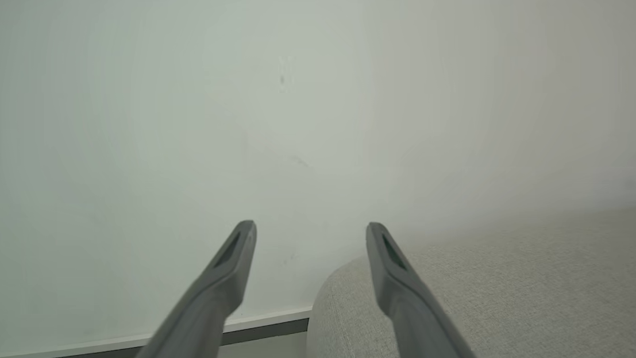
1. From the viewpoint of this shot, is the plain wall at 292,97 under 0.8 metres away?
yep
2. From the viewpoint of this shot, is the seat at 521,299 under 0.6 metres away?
yep
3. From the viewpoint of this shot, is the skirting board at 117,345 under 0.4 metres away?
nope
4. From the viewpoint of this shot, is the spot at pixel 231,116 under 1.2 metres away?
yep
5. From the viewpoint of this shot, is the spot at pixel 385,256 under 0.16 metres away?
yep
